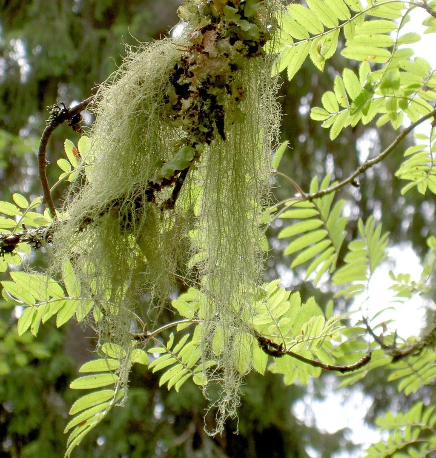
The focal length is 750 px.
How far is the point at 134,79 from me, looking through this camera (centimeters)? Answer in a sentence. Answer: Looking through the camera, the point at 134,79 is about 68.8 centimeters away.
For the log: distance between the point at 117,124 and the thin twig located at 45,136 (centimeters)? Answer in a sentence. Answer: Going straight from the point at 117,124 to the thin twig located at 45,136 covers 9.6 centimeters.
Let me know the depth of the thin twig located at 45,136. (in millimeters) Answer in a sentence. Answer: The estimated depth of the thin twig located at 45,136 from the camera is 746 millimeters.
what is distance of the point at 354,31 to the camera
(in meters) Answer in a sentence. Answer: The camera is separated from the point at 354,31 by 0.841 meters.
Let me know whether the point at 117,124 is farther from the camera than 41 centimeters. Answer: yes
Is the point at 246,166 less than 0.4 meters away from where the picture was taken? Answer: no
